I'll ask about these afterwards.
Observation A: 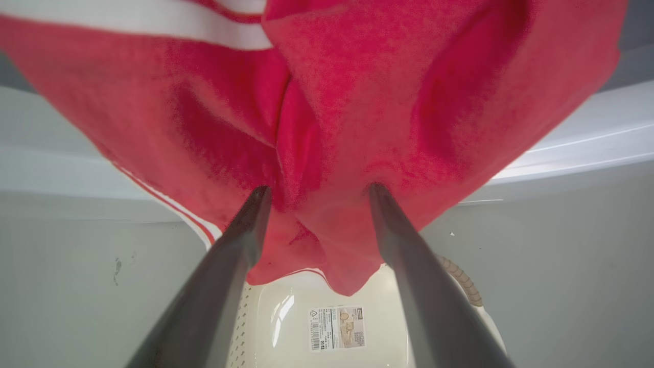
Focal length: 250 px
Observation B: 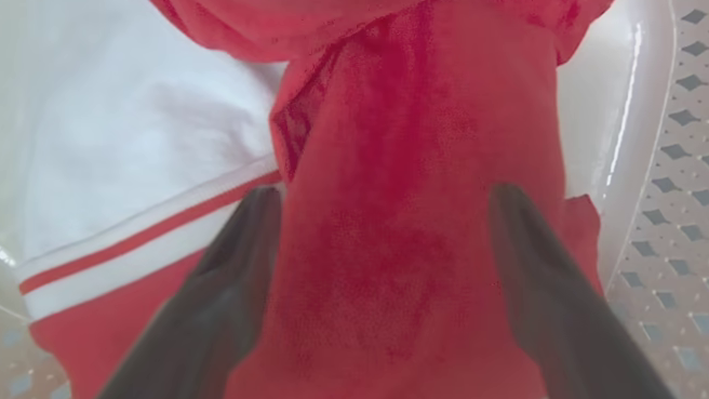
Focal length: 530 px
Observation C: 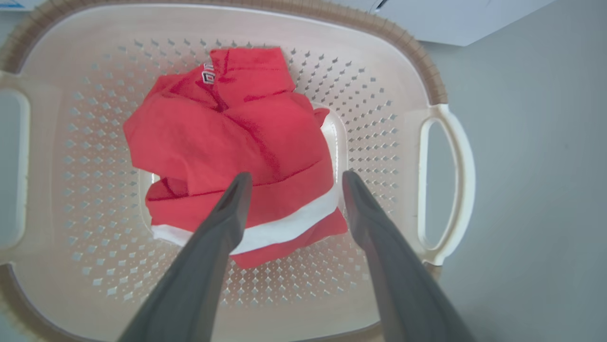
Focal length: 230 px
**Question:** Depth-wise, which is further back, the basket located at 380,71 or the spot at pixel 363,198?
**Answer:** the basket located at 380,71

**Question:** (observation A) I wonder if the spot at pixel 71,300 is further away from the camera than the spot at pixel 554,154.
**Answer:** yes

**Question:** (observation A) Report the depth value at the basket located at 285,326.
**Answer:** 38.4 centimeters

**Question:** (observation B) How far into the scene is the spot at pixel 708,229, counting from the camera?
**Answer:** 16.9 centimeters

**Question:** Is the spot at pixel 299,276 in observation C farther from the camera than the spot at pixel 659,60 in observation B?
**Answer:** yes

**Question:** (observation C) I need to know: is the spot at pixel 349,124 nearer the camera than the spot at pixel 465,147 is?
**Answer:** no

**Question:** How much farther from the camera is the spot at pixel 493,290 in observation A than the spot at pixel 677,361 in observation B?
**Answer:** 25.7 centimeters

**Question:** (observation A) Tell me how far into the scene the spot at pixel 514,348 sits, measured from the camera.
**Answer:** 40.5 centimeters

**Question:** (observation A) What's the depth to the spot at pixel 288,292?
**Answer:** 39.7 centimeters

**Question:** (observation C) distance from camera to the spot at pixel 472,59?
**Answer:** 36.7 centimeters

